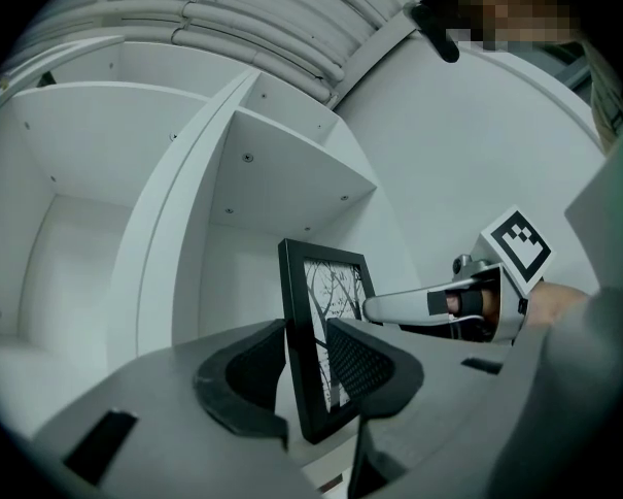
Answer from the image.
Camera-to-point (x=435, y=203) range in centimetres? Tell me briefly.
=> Its depth is about 45.8 cm.
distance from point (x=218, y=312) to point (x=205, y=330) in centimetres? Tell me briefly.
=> I'd say 4.0 cm.
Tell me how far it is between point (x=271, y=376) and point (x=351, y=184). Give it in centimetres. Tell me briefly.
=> ~28.5 cm
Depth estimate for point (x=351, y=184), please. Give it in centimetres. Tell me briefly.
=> Looks like 26.1 cm.
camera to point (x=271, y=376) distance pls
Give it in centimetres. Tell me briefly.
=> Somewhere near 8.1 cm.
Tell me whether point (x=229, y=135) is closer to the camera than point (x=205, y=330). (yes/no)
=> yes
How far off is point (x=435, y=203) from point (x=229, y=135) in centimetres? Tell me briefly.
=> Close to 62.3 cm.
